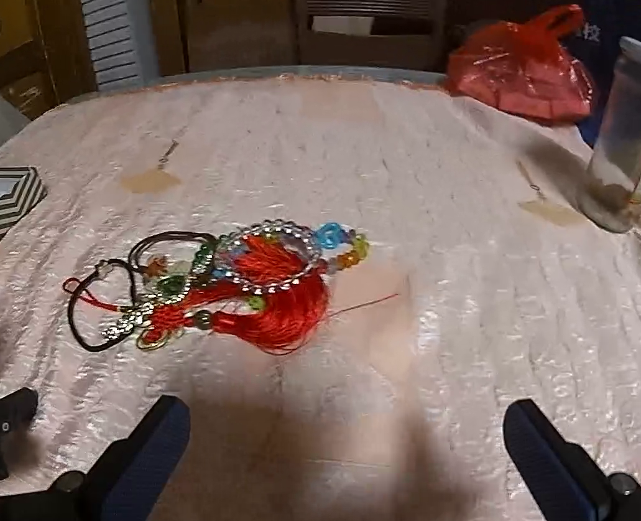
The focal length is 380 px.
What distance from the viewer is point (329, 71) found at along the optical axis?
1.937 ft

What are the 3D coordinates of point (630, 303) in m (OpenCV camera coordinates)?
(0.231, 0.027, 0.214)

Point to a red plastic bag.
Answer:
[523,65]

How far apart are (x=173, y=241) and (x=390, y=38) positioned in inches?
33.73

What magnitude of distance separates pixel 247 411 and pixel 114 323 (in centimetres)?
11.2

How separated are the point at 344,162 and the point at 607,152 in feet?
0.825

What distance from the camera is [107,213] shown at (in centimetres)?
31.2

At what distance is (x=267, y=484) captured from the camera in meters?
0.149

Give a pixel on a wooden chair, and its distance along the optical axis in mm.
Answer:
(367, 28), 1055 mm

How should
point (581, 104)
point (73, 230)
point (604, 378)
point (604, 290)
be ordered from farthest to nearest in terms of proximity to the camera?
point (581, 104), point (73, 230), point (604, 290), point (604, 378)

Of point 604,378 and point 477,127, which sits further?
point 477,127

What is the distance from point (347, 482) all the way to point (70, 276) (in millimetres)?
250

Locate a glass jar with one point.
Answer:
(635, 140)

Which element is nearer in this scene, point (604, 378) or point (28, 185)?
point (604, 378)

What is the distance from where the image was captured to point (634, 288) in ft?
0.736

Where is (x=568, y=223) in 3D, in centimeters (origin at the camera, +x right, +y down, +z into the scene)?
(21.8, -3.7, 28.4)

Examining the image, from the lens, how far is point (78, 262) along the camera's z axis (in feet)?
0.868

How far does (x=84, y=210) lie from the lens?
321 mm

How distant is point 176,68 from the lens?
1070 millimetres

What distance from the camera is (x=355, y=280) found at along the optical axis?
239 mm
